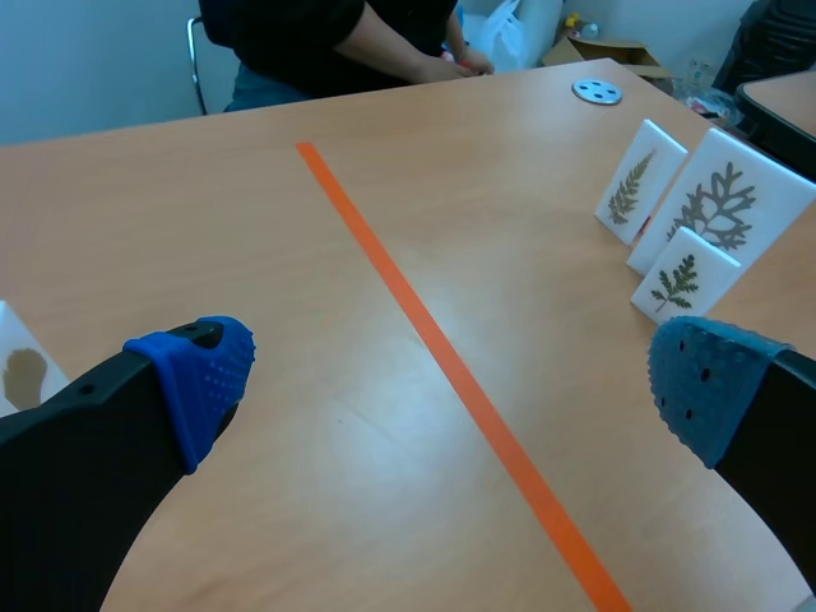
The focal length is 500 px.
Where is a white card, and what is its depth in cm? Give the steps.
Location: (653, 158)
Edges: (609, 229), (667, 134)
Apparent size = sqrt((667 - 609)^2 + (229 - 134)^2) = 111 px
Actual size ≈ 11.2 cm
Depth = focal length * actual size / apparent size = 500 * 11.2 / 111 = 50.5 cm
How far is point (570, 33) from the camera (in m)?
2.085
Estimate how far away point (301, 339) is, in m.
0.405
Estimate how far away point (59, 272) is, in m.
0.422
